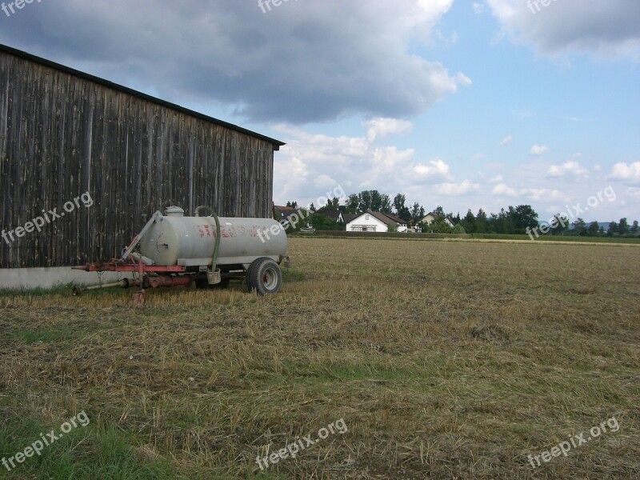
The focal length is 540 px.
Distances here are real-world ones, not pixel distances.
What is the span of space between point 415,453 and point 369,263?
69.0 feet

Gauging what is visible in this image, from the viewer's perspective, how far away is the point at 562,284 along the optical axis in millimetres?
17188

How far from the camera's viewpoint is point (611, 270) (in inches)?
955

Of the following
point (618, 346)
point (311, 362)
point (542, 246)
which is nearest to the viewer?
point (311, 362)

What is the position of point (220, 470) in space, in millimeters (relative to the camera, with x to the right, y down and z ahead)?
(-691, 1600, 3777)

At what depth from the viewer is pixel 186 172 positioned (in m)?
14.8

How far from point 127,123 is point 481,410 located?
11250 millimetres

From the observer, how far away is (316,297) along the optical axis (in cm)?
1195

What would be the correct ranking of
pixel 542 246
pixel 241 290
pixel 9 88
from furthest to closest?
pixel 542 246 → pixel 241 290 → pixel 9 88

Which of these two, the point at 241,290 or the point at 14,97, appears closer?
the point at 14,97

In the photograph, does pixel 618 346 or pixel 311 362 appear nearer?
pixel 311 362

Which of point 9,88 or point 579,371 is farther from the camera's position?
point 9,88

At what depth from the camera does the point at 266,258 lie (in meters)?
12.9

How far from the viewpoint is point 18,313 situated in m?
8.69

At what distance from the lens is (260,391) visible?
532 centimetres

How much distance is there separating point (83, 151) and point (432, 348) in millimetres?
9169

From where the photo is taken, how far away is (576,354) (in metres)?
7.25

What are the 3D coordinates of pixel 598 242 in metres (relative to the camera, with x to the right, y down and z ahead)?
(33.93, 0.34, 66.50)

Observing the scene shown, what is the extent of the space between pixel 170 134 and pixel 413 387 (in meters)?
10.9

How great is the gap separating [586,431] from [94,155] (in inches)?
451

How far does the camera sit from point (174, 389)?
17.6 feet

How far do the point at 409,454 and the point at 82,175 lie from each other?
35.0 feet

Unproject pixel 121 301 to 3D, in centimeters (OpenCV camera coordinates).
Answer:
(-382, 118, 1048)
